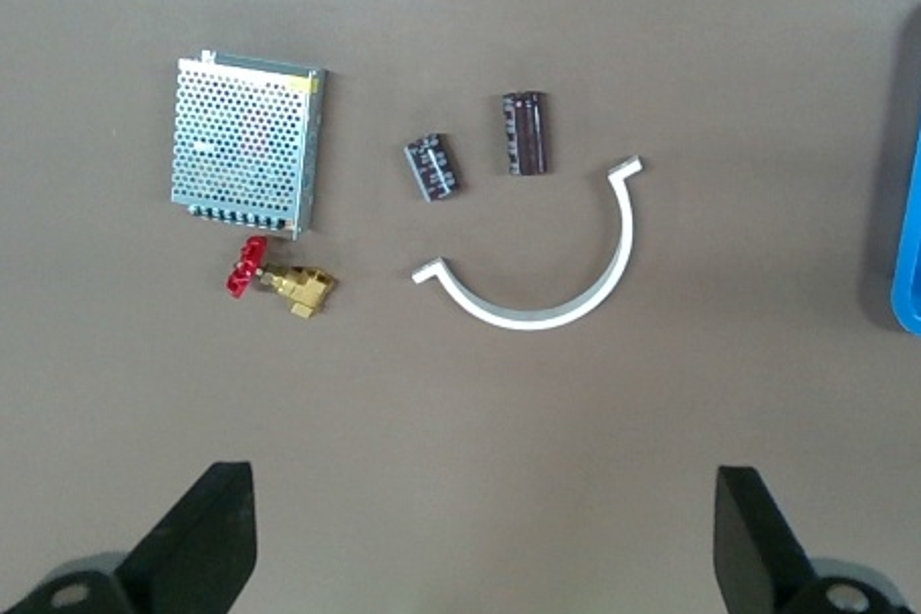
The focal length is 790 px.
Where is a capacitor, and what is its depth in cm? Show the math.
Position in the image: (526, 128)
Edges: (523, 91), (527, 174)
Size in the image = sqrt((527 - 523)^2 + (174 - 91)^2) = 83 px
Real size: about 6.2 cm
Distance from the camera = focal length * real size / size in the image = 790 * 6.2 / 83 = 59.0 cm
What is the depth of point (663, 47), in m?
0.596
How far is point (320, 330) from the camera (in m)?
0.652
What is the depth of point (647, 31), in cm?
59.4
